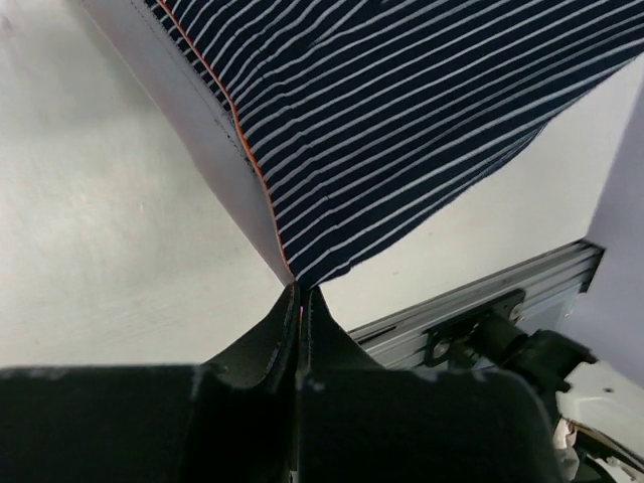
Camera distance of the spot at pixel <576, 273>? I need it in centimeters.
Approximately 69.2 centimeters.
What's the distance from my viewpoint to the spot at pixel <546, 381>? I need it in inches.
Approximately 17.7 inches.
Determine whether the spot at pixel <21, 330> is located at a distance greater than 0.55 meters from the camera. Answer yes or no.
No.
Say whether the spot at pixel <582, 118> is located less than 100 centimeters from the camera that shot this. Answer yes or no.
Yes.
